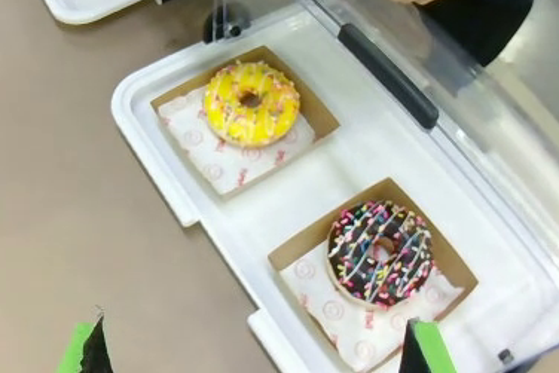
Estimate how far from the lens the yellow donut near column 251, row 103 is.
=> The depth is 52.5 centimetres.
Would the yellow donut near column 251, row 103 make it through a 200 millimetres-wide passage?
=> yep
